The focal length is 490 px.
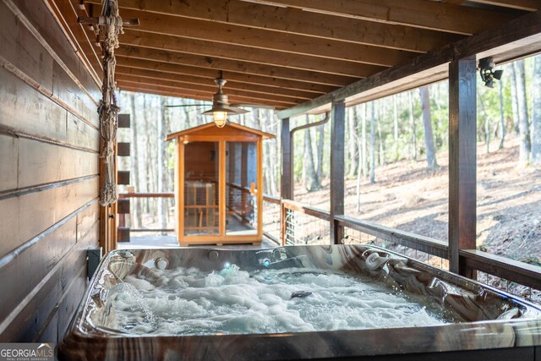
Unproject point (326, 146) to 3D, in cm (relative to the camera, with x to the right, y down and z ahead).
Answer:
(319, -192, 2784)

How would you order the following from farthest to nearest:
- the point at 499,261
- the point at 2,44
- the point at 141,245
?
1. the point at 141,245
2. the point at 499,261
3. the point at 2,44

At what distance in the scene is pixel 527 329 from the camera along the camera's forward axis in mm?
1783

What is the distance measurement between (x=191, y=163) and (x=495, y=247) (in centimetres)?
487

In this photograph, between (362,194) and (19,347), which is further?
(362,194)

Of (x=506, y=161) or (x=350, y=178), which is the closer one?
(x=506, y=161)

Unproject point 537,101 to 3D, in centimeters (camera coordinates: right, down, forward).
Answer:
(541, -160, 995)

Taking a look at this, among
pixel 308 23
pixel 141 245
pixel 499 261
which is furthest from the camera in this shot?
pixel 141 245

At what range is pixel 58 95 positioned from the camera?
2.34 meters

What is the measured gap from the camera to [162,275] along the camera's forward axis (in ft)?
11.6

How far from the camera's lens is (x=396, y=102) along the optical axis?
25.0m

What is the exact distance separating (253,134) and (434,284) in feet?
17.2

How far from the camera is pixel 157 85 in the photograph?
6.84 m

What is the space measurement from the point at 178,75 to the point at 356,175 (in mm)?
16568

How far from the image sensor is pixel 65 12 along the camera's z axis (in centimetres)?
272

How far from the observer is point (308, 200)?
60.6 ft

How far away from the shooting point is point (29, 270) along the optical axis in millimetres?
1789

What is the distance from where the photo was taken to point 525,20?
9.00 ft

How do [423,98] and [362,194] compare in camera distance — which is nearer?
[423,98]

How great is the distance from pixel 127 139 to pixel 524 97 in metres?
18.4

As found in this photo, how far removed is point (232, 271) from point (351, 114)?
1655 cm

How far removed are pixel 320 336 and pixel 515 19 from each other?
2.25 meters

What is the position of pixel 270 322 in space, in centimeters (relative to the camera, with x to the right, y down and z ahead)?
(0, 72, 247)
